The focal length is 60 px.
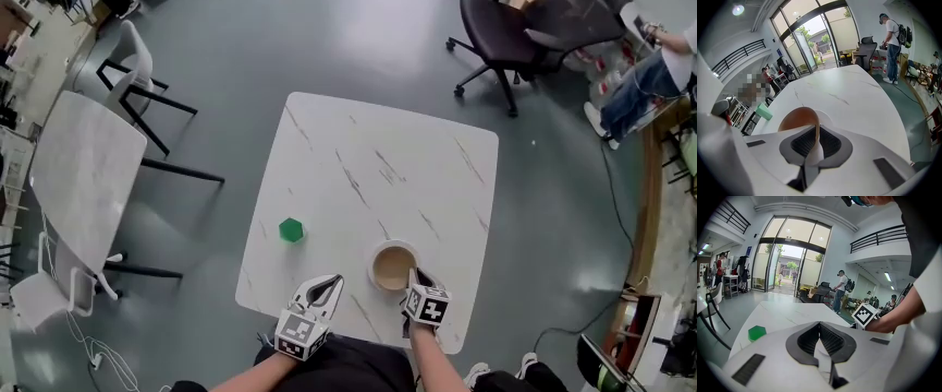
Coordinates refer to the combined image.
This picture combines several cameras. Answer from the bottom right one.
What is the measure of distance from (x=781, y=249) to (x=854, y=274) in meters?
4.30

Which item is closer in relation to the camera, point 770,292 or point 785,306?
point 785,306

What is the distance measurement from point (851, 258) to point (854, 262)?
0.21 metres

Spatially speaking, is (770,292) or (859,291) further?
(859,291)

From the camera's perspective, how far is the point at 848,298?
3.24 meters

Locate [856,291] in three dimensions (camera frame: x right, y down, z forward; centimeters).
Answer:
(252.0, -11.8, 354.4)

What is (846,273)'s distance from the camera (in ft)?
9.53

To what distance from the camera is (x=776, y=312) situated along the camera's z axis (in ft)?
1.17

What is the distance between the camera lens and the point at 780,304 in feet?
1.57

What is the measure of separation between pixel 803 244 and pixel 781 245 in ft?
4.05

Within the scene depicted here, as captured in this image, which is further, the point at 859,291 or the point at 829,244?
the point at 859,291

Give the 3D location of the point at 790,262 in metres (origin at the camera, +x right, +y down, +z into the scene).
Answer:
(-1.464, -1.612, 2.594)

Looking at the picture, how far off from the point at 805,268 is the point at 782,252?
1591mm

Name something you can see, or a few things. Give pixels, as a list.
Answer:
- green block (756, 333)

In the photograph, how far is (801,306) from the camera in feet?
1.81

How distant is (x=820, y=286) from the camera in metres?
1.94

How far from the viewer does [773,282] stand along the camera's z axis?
2.77 meters

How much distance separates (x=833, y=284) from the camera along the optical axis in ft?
9.36
